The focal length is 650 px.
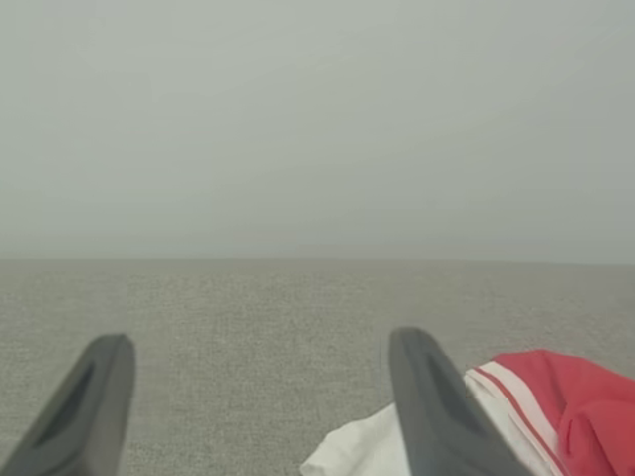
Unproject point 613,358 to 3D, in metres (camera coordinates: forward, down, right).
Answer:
(0.382, 0.072, 0.174)

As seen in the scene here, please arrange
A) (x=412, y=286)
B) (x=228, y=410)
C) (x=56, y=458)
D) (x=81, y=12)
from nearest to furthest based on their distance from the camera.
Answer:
(x=56, y=458) → (x=228, y=410) → (x=412, y=286) → (x=81, y=12)

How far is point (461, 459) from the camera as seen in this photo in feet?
0.252

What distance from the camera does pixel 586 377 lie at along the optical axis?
31.0 cm

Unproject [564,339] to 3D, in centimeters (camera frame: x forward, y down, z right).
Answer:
(39.8, 6.2, 15.0)

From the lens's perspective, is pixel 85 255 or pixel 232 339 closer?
pixel 232 339

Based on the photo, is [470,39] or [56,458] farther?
[470,39]

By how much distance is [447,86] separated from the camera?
62.1 centimetres

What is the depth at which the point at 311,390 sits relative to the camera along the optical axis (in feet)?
1.090

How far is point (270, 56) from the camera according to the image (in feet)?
1.929

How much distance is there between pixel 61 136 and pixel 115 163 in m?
0.053

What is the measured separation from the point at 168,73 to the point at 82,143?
0.104 metres

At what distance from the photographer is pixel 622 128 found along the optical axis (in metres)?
0.664

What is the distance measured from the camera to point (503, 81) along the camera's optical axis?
24.67 inches

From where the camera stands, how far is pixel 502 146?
655mm

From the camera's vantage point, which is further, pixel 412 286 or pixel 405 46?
pixel 405 46

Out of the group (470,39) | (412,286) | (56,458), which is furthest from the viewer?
(470,39)

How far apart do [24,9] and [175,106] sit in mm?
143

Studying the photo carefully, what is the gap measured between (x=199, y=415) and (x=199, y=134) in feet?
1.169

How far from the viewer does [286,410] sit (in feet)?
1.040

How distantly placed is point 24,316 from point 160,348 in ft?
0.308

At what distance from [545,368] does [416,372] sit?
263mm

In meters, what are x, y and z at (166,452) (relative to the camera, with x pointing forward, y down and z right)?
(0.285, 0.098, -0.070)
